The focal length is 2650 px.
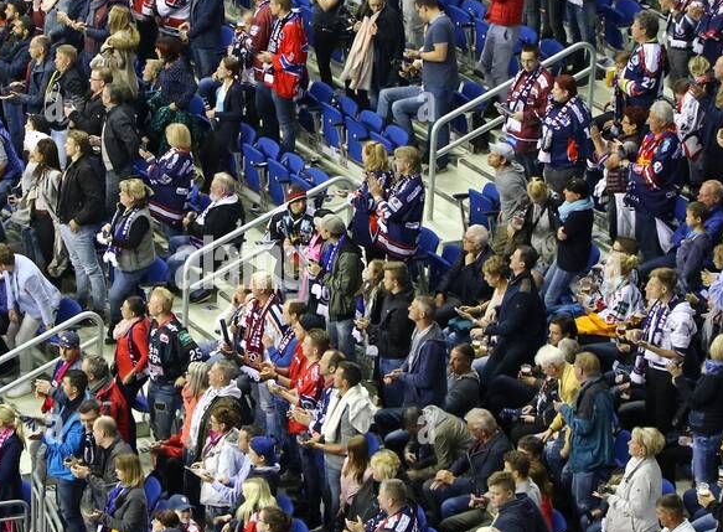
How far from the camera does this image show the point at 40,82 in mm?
19481

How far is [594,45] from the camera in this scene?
19.7 m

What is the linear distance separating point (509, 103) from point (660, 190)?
5.04ft

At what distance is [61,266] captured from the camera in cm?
1860

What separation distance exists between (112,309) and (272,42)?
2.39 metres

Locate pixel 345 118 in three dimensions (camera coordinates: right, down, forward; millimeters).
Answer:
(-118, -1070, 19294)

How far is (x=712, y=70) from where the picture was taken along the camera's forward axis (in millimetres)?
17830

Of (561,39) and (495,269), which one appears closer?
(495,269)

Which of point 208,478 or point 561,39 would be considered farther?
point 561,39

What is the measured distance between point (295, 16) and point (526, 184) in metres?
2.50

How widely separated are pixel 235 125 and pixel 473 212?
2.04 meters

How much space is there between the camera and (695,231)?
1642 cm

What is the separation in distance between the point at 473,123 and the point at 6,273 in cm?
383

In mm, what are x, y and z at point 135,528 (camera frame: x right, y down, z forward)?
(-1305, 1522, 15293)

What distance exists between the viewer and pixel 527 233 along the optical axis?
55.6ft

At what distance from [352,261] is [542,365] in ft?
5.44

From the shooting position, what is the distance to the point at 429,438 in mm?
15515

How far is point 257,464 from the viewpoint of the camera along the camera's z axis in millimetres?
15583

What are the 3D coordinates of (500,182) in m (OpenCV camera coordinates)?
(0.92, -0.55, 17.61)

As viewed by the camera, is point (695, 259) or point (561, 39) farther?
point (561, 39)

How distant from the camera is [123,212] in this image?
17647 millimetres
